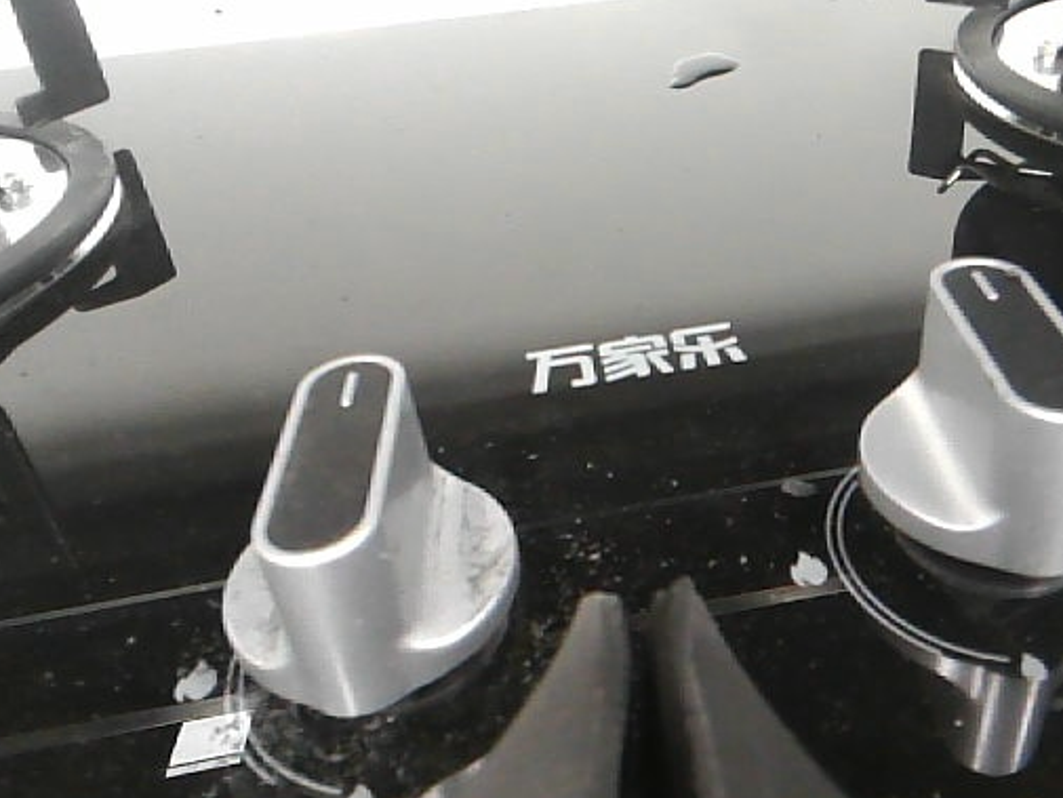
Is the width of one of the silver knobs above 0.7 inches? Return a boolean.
True
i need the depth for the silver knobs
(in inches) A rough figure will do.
5 inches
